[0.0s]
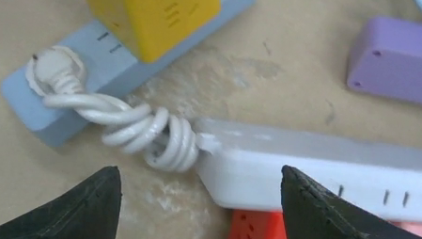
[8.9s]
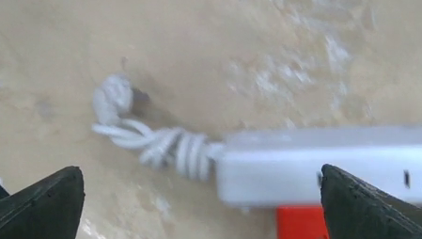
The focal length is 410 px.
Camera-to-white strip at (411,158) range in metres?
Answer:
roughly 0.20m
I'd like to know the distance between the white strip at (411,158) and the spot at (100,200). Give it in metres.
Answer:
roughly 0.22m
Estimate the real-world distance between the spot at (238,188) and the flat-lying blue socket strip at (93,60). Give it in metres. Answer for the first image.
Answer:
roughly 0.11m
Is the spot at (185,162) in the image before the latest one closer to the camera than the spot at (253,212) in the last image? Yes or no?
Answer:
yes
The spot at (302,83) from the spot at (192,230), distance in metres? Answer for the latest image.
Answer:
roughly 0.13m
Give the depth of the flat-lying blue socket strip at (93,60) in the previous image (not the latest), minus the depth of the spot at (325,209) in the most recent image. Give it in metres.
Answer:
0.09m
